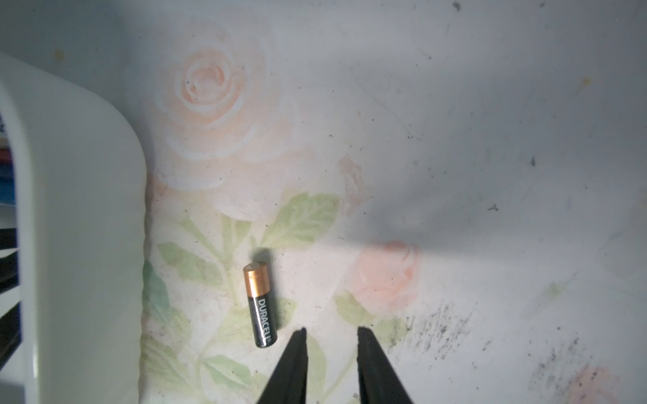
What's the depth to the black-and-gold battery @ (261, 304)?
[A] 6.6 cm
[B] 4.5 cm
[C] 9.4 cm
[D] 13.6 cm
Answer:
D
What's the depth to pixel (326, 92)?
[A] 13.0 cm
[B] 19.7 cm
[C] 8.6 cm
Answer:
A
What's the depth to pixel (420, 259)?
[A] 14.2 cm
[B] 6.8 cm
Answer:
A
